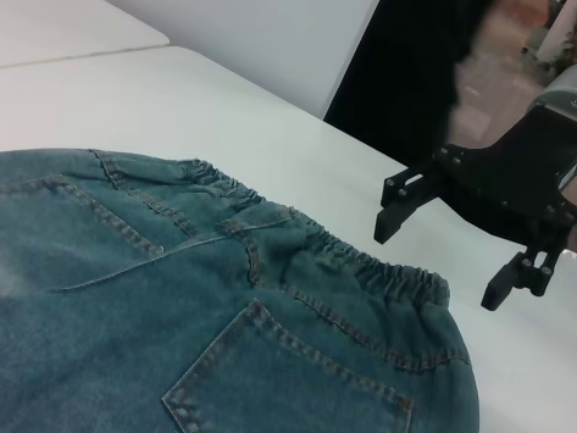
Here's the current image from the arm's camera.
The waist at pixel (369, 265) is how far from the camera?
544 mm
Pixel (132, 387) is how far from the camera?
354 mm
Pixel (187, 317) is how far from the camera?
421 mm
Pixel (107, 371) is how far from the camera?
356 mm
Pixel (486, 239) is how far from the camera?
748 mm
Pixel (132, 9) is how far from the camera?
961 mm
